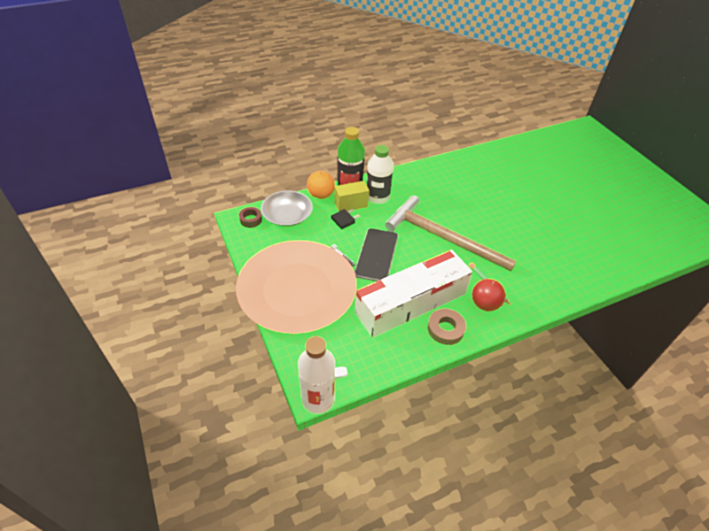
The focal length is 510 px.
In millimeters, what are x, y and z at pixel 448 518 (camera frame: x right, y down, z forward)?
(254, 680, 1375)

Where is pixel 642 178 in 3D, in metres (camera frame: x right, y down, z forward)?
(0.722, -0.219, 1.281)

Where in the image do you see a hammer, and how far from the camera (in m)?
[445, 234], 1.095 m

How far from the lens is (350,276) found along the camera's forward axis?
1012 millimetres

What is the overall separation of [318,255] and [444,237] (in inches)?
10.77

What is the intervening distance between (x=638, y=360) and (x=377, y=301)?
1.082 m

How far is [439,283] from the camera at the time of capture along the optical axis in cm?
94.0

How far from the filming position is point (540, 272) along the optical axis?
3.479 ft

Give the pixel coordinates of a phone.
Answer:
(376, 255)

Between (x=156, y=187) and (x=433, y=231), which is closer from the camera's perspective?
(x=433, y=231)

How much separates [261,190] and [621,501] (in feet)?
5.635

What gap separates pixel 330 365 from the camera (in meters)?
0.757

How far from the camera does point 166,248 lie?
1.994 meters

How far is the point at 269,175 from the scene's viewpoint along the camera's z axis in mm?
2309

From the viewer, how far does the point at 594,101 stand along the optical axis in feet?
4.716

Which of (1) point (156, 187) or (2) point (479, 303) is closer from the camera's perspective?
(2) point (479, 303)

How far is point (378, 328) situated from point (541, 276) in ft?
1.232

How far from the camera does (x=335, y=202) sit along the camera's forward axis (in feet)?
3.842

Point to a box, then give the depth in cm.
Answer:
[411,293], 92.3 cm

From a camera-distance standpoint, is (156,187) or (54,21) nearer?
(54,21)
